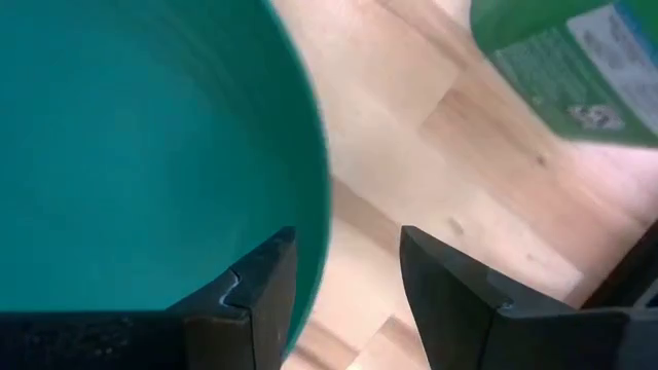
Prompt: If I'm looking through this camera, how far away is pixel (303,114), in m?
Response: 0.153 m

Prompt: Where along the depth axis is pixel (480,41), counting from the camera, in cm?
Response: 17.1 cm

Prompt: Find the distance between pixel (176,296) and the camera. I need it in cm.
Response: 17.5 cm

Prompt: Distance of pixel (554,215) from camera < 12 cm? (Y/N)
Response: N

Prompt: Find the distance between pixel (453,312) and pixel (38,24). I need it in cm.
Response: 20.1 cm

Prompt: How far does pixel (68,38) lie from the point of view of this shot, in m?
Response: 0.151 m

